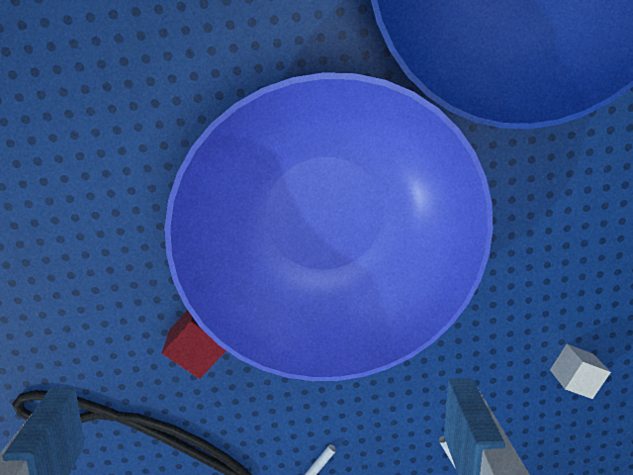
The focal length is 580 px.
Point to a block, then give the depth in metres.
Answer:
[191,346], 0.363 metres

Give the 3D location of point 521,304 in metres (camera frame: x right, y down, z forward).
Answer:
(0.142, 0.046, 0.403)

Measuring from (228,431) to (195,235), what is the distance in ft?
0.548

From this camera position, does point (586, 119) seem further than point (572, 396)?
No

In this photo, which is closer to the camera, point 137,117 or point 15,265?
point 137,117

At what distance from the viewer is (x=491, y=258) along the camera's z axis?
389 mm

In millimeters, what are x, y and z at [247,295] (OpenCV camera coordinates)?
(-43, 36, 365)

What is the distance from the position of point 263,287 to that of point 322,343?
2.04 inches

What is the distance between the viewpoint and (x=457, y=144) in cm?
31.3

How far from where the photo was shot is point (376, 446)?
0.438 meters

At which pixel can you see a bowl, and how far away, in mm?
[328, 227], 369 mm

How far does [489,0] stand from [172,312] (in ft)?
0.892

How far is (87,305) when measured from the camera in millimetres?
380

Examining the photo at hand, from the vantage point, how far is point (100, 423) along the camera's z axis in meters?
0.413

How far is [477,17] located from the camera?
330 millimetres

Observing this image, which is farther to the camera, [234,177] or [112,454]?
[112,454]

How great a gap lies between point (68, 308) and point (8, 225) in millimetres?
64

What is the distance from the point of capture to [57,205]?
0.355 m

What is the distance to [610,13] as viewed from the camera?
326 mm
